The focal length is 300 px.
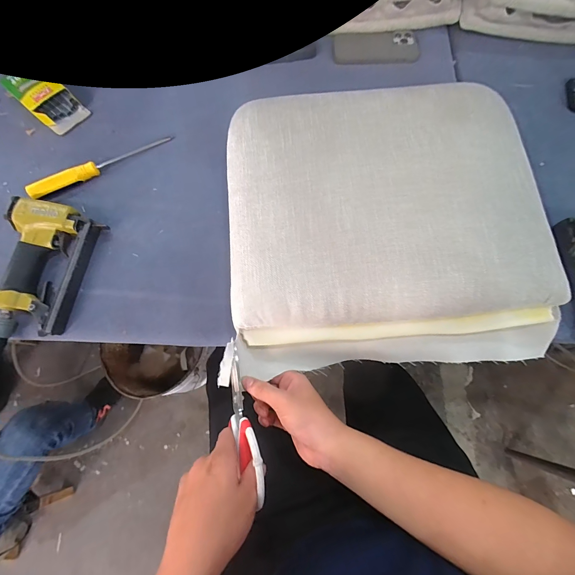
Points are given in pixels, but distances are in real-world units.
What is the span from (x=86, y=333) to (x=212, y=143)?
0.38 metres

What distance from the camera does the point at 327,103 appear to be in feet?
1.56

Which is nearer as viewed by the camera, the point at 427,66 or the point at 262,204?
the point at 262,204

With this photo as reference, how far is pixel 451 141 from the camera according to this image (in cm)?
44.2

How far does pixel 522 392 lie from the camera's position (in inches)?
45.43

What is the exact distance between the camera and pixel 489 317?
1.352ft

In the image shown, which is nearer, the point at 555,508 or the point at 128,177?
the point at 128,177

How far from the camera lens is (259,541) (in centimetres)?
36.9

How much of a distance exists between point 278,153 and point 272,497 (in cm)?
49.1

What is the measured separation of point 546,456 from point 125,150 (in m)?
1.64

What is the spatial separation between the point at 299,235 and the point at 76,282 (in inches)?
13.65

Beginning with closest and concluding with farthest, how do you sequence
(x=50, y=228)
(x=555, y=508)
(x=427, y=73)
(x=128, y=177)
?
(x=50, y=228) < (x=128, y=177) < (x=427, y=73) < (x=555, y=508)

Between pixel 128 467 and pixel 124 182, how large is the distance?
1061mm

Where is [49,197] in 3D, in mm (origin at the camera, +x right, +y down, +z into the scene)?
(-405, -154, 508)

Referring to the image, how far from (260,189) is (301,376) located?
0.27 m

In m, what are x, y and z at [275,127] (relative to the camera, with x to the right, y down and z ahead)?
(-0.018, -0.243, 0.452)

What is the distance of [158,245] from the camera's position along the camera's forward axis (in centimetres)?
47.6

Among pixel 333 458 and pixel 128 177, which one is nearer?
pixel 333 458

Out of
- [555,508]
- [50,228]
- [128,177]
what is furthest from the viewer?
[555,508]

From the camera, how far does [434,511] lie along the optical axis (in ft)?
0.98

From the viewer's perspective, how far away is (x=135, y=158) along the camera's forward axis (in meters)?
0.54

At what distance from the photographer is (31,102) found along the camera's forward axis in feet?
1.79

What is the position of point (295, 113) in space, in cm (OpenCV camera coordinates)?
(1.2, -27.2, 46.5)
